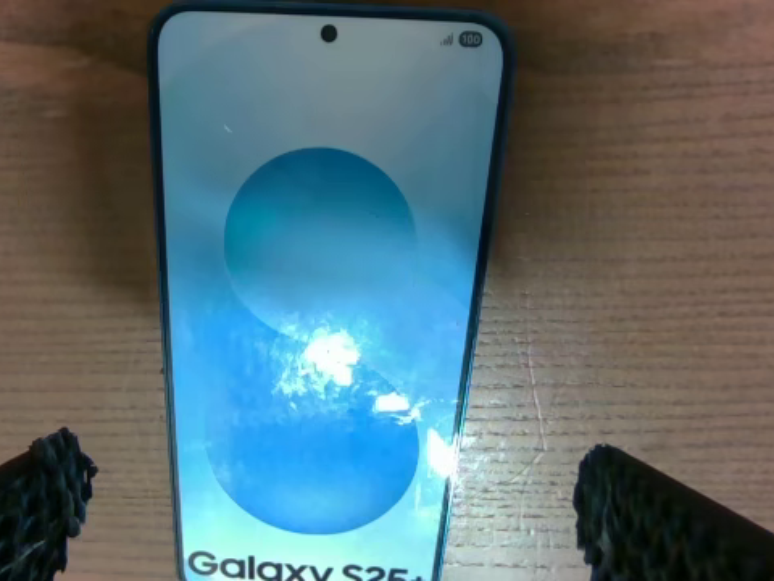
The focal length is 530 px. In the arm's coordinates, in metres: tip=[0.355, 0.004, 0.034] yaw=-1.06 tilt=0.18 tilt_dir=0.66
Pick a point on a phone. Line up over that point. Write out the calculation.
Phone: pixel (329, 105)
Spot straight below the gripper: (331, 392)
Error right in the picture ~ -0.001 m
Error up in the picture ~ 0.065 m
Picture right, in the arm's axes = (cos(yaw), sin(yaw)) = (cos(-1.06), sin(-1.06)) = (0.489, -0.872)
Picture up, in the arm's axes = (-sin(yaw), cos(yaw)) = (0.872, 0.489)
Move = error right * picture right + error up * picture up = -0.001 * (0.489, -0.872) + 0.065 * (0.872, 0.489) = (0.056, 0.033) m
New position = tip + move = (0.355, 0.004) + (0.056, 0.033) = (0.411, 0.037) m
Distance to move = sqrt(0.056**2 + 0.033**2) = 0.065 m
Lined up before moving (within 0.02 m)? 0.065 >= 0.02, so no
